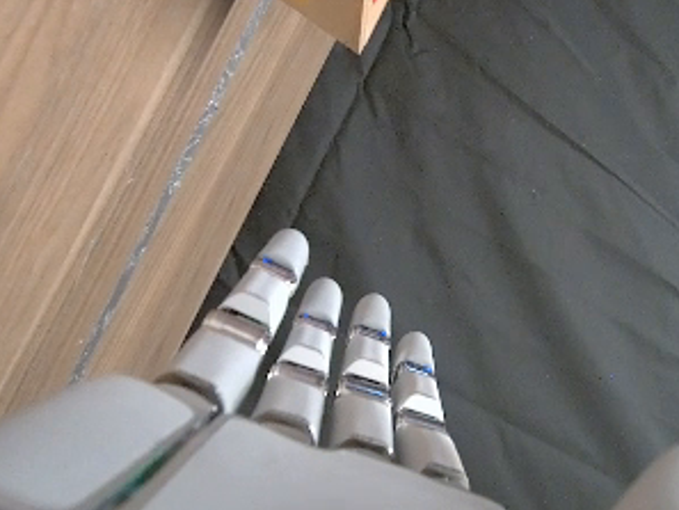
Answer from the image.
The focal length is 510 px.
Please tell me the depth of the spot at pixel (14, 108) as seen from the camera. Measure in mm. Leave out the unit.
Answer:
231
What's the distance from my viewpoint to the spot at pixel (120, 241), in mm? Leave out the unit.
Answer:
359
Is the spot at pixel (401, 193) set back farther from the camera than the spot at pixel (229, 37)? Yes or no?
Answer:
Yes.
